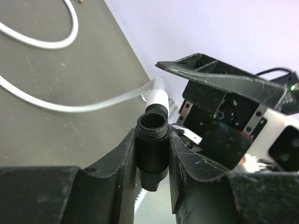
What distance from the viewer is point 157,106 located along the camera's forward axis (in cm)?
16.2

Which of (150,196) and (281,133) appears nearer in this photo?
(281,133)

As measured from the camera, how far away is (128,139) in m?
0.120

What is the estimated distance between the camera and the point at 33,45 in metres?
0.431

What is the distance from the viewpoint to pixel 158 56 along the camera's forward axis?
0.763 m

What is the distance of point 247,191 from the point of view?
0.106ft

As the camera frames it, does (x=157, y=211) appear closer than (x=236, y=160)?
No

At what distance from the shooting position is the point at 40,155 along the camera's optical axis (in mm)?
381

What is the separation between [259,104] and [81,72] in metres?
0.466

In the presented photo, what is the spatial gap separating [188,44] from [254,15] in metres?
0.225

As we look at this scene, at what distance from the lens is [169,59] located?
0.739 m

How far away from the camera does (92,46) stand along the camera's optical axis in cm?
57.9

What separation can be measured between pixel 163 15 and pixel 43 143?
578 millimetres

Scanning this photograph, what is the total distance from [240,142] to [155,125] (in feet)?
0.406

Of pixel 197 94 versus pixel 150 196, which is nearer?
pixel 197 94

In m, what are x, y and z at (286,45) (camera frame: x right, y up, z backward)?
(0.419, 0.207, -0.559)

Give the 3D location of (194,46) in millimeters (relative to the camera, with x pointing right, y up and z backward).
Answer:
(159, 245, -672)

